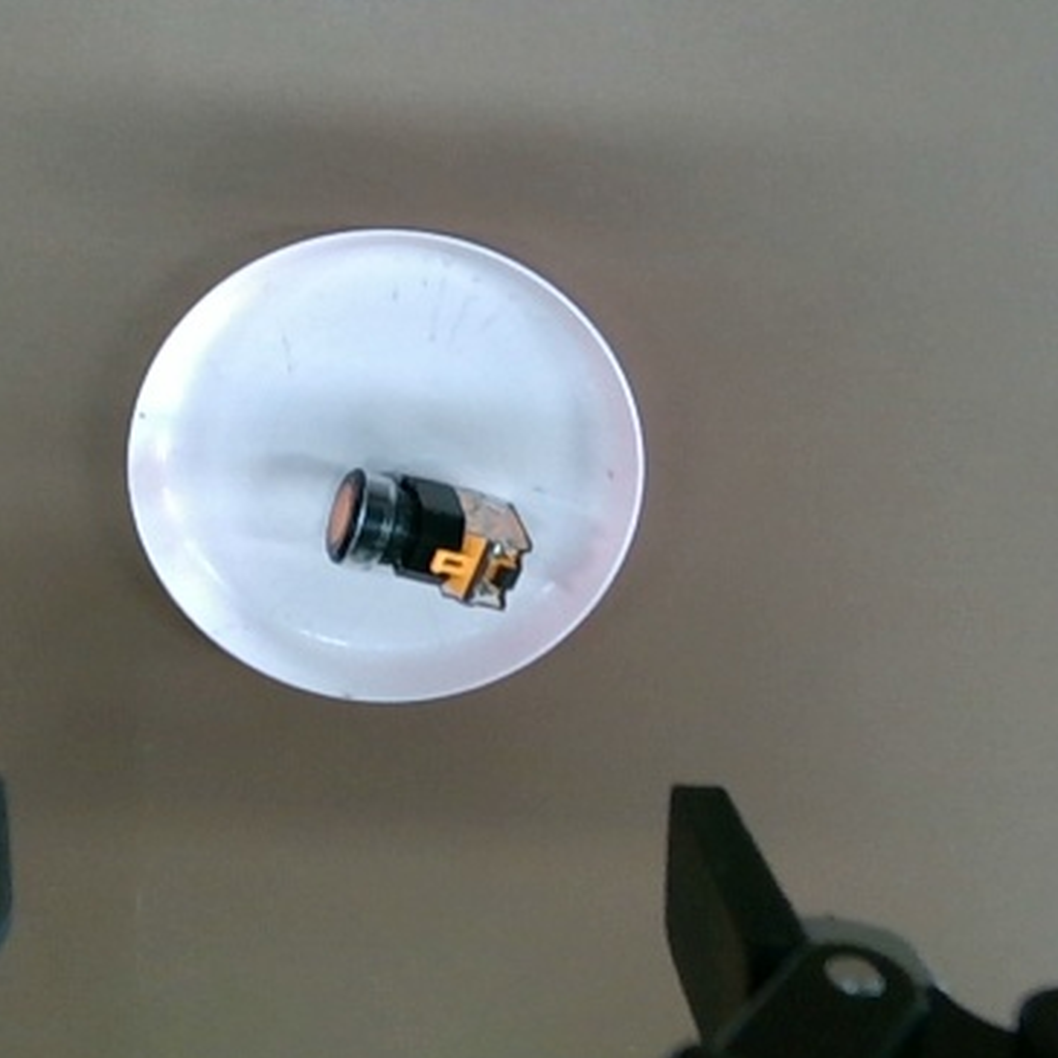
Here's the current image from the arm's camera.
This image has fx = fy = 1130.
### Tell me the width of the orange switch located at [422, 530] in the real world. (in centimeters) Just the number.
3.6

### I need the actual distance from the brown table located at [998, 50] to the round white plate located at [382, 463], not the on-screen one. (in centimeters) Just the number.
25.6

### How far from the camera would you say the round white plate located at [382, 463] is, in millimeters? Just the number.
422

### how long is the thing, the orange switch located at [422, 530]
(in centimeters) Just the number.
7.1

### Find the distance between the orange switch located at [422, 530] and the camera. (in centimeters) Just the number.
39.2

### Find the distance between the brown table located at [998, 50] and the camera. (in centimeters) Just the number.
37.6

